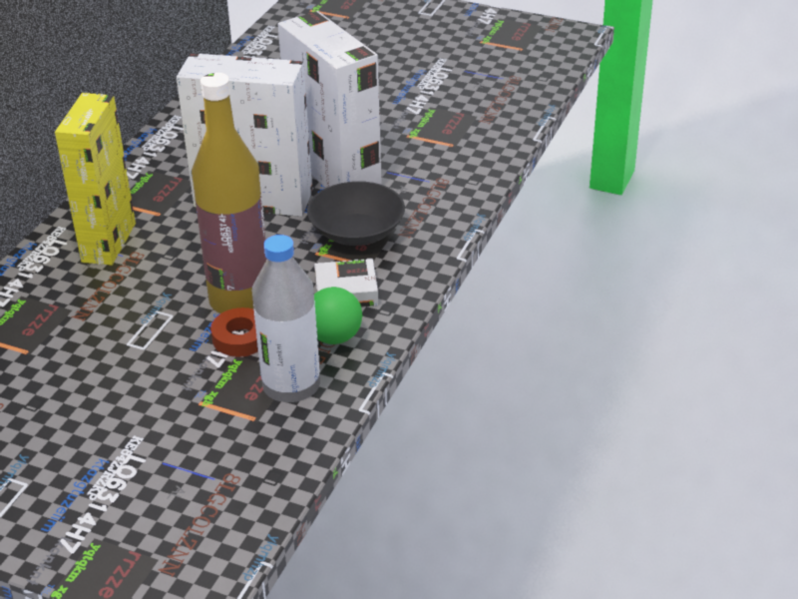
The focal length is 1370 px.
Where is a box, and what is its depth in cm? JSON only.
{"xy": [350, 279], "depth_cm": 165.4}
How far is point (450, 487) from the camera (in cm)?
234.3
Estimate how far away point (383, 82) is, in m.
2.069
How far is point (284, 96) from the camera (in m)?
1.688
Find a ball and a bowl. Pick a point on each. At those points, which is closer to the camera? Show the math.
Ball: pixel (336, 314), depth ~ 155.3 cm
Bowl: pixel (356, 212), depth ~ 179.6 cm
Compare the depths: 155.3 < 179.6
Closer to the camera: ball
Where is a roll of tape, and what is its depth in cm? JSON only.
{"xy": [231, 324], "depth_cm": 161.2}
